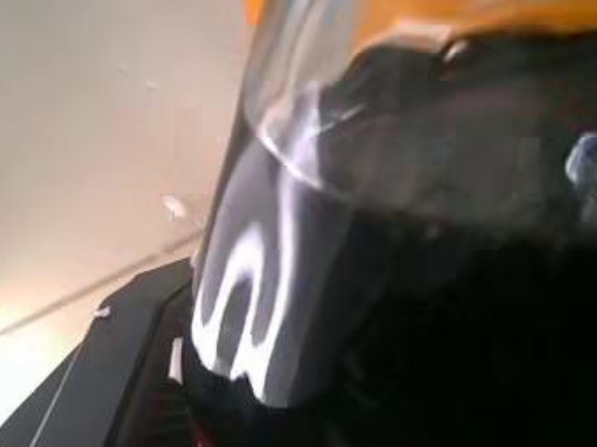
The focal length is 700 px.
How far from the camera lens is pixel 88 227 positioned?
0.237 meters

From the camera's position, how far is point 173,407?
0.069 meters

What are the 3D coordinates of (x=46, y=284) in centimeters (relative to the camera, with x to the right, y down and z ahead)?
(-7.8, 1.9, 22.2)

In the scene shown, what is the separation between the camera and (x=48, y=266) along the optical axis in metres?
0.227

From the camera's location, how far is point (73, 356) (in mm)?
70

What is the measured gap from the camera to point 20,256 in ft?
0.756

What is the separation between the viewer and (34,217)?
0.241 meters

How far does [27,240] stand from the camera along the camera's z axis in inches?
9.25

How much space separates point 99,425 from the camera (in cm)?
6.2

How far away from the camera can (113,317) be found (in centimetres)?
7.5
